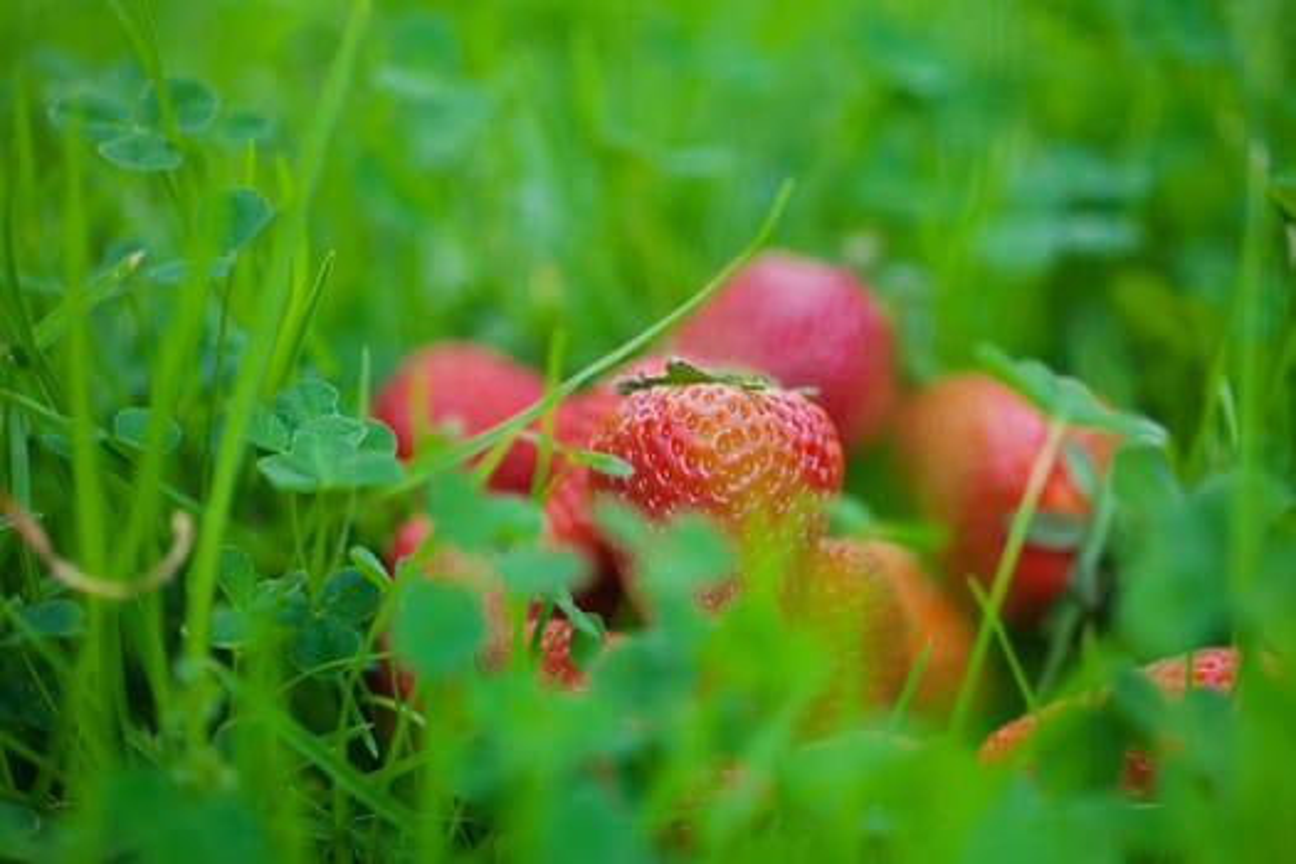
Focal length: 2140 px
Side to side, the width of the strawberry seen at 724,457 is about 3.1 cm.
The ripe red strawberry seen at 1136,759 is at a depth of 25.0 cm.
